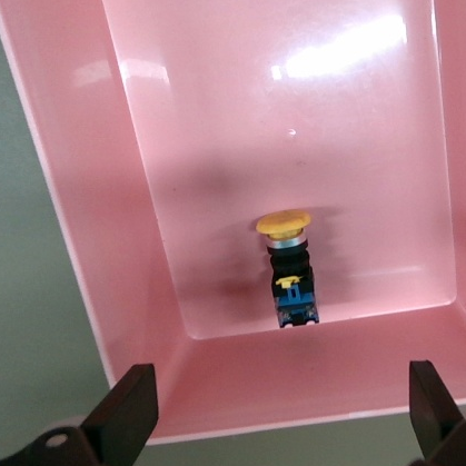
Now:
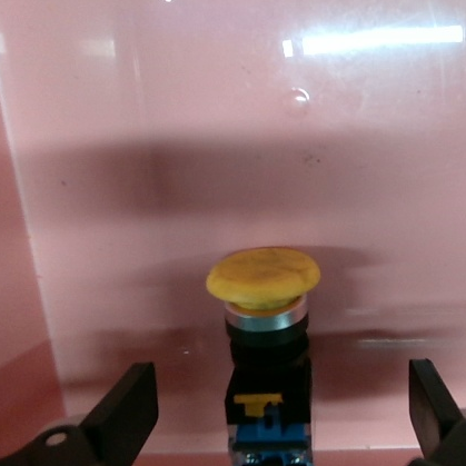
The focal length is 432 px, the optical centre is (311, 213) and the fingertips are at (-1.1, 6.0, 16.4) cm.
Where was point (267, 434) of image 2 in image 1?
[293, 299]
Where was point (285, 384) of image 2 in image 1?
[300, 273]
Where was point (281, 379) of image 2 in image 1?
[297, 272]
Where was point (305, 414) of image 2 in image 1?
[311, 289]
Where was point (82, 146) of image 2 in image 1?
[182, 167]
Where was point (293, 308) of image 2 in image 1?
[299, 235]
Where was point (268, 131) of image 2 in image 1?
[277, 151]
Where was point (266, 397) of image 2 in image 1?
[291, 278]
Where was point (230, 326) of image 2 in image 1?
[269, 248]
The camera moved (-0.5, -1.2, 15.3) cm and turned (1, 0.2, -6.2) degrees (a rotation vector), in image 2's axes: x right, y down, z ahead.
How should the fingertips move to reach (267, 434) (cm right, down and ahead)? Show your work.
Match in image 1: (293, 299)
Lens distortion: small
With the camera's turn undone = (293, 299) rotated by (-1, -0.2, 6.2) degrees = (282, 304)
Parallax in y = 304 - 434 = -130 px
Pixels from centre = 304 - 213 = 91 px
Depth = (focal length * move down - pixels from centre * move ahead) / parallax = (432 * (-1.2) - 91 * 15.3) / (-130) = (-518.4 - 1392.3) / (-130) = -1910.7 / (-130) = 14.7 cm
Right of the camera = (x - centre x) * depth / focal length = (267 - 311) * 14.7 / 432 = -1.5 cm
Down from the camera = (y - centre y) * depth / focal length = (434 - 213) * 14.7 / 432 = 7.5 cm
Offset = (right, down, depth) - fingertips = (-1.5, 7.5, 14.7) - (-1.1, 6.0, 16.4) = (-0.4, 1.5, -1.7) cm
Between the fingers? maybe
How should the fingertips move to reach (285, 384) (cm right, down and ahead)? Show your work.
Match in image 1: (300, 273)
Lens distortion: small
With the camera's turn undone = (300, 273) rotated by (-1, -0.2, 6.2) degrees = (292, 279)
Parallax in y = 279 - 384 = -105 px
Pixels from centre = 279 - 213 = 66 px
Depth = (focal length * move down - pixels from centre * move ahead) / parallax = (432 * (-1.2) - 66 * 15.3) / (-105) = (-518.4 - 1009.8) / (-105) = -1528.2 / (-105) = 14.6 cm
Right of the camera = (x - centre x) * depth / focal length = (285 - 311) * 14.6 / 432 = -0.9 cm
Down from the camera = (y - centre y) * depth / focal length = (384 - 213) * 14.6 / 432 = 5.8 cm
Offset = (right, down, depth) - fingertips = (-0.9, 5.8, 14.6) - (-1.1, 6.0, 16.4) = (0.2, -0.2, -1.8) cm
Between the fingers? yes
